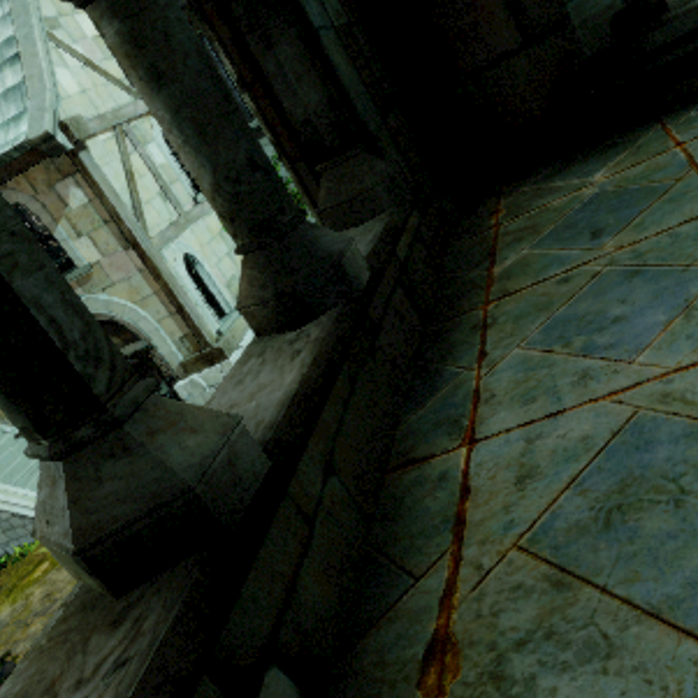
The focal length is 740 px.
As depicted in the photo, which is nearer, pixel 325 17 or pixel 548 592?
pixel 548 592

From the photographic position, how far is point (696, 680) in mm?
1003

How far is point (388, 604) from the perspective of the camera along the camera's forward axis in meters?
1.52

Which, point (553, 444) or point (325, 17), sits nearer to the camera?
point (553, 444)

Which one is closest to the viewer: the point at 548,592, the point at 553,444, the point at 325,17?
the point at 548,592

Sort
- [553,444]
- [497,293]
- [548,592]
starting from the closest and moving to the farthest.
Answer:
[548,592], [553,444], [497,293]

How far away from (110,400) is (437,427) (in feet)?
3.21

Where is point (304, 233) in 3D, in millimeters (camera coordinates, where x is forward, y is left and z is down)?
(2162, 110, -332)

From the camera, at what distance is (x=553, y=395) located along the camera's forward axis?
1856 millimetres

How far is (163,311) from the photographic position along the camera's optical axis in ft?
59.5

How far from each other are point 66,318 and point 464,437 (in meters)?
1.02

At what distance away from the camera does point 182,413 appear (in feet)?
4.56

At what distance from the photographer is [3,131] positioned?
16940 millimetres

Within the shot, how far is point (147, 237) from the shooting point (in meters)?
17.6

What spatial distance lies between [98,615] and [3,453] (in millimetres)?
20531

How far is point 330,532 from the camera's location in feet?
5.34

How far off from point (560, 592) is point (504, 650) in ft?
0.47

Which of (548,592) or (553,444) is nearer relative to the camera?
(548,592)

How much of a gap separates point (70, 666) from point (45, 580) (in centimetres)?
1701

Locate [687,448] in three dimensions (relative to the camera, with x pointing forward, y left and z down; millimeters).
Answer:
(1412, -685, 201)

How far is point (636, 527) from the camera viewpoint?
131cm

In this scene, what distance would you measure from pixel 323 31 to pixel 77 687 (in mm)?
2501

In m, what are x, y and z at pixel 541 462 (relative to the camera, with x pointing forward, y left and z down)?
(1.64, -0.44, 0.26)
